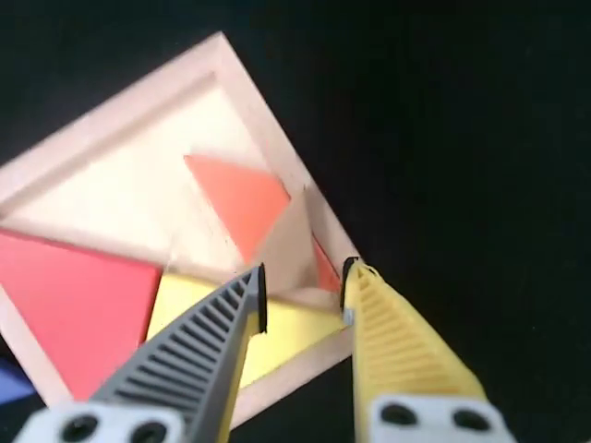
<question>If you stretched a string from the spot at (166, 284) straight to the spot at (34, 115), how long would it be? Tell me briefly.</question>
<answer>Around 7.6 cm, point to point.</answer>
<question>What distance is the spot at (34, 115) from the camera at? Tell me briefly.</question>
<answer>Roughly 15.0 cm.</answer>
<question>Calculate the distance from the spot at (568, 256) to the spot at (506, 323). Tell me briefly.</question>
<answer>3.3 cm</answer>
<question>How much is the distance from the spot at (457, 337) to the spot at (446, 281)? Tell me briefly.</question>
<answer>My estimate is 2.1 cm.</answer>
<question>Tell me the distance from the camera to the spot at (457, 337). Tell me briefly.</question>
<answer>Approximately 15.4 cm.</answer>
